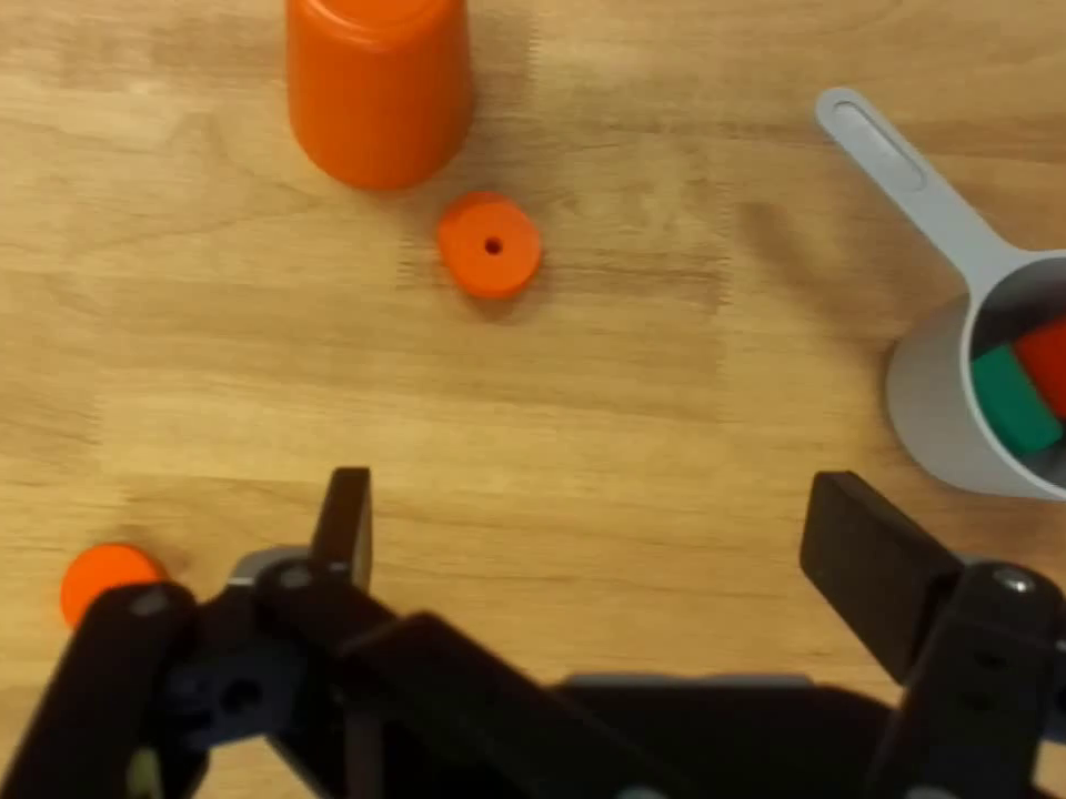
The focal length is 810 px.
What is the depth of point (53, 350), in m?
0.31
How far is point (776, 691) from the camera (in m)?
0.10
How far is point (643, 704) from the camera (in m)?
0.09
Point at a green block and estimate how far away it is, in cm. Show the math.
Position in the image: (1013, 401)
Endpoints: (981, 355), (1042, 452)
Span in pixels = sqrt((1042 - 981)^2 + (452 - 355)^2) = 115 px
Real span ≈ 4.1 cm
Depth = focal length * real span / span in pixels = 810 * 4.1 / 115 = 28.9 cm
